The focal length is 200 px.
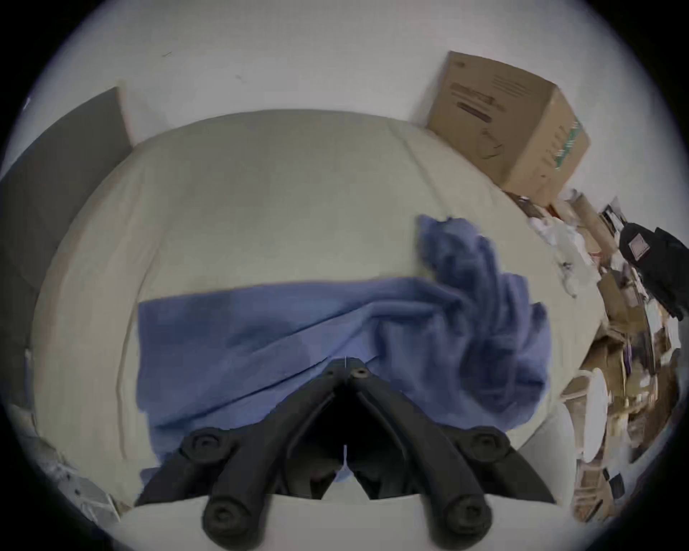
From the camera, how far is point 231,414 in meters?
0.14

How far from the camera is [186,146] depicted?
0.41 meters

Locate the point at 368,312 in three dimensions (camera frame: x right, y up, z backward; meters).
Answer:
(0.024, -0.037, -0.204)

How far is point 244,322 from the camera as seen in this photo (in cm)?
18.5

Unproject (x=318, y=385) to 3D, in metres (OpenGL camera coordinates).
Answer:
(-0.011, -0.047, -0.080)

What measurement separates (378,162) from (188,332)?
48.2 cm

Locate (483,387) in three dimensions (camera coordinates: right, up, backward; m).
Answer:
(0.157, -0.126, -0.174)

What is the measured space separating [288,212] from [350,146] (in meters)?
0.32

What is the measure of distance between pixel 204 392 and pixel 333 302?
16.2cm

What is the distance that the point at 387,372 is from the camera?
0.18 m

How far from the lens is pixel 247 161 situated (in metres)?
0.36

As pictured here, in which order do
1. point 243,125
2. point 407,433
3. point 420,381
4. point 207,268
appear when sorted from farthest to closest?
point 243,125, point 207,268, point 420,381, point 407,433

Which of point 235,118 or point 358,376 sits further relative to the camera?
point 235,118

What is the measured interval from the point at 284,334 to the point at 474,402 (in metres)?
0.22

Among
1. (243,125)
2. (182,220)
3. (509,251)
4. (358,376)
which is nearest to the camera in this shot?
(358,376)

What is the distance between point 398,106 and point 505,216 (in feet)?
2.52

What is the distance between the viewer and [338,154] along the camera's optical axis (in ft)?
1.39

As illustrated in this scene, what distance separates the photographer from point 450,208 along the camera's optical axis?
365mm

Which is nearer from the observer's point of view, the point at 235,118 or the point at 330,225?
the point at 330,225

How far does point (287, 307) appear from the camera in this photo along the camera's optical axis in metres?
0.20

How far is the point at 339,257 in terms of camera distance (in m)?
0.25

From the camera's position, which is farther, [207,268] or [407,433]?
[207,268]

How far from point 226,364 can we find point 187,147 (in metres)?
0.63
